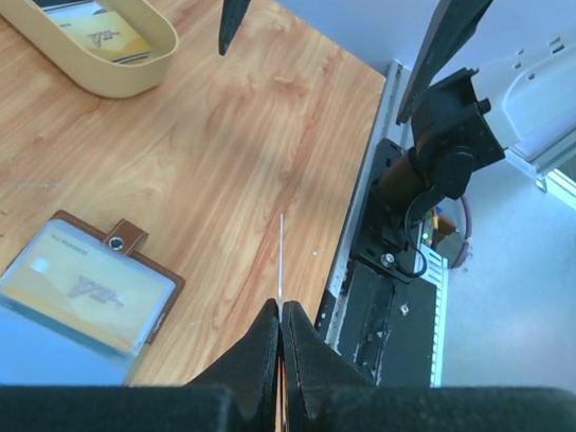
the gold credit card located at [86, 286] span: 3.7 inches.
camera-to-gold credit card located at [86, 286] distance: 11.6 inches.
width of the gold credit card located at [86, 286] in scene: 2.2 inches.
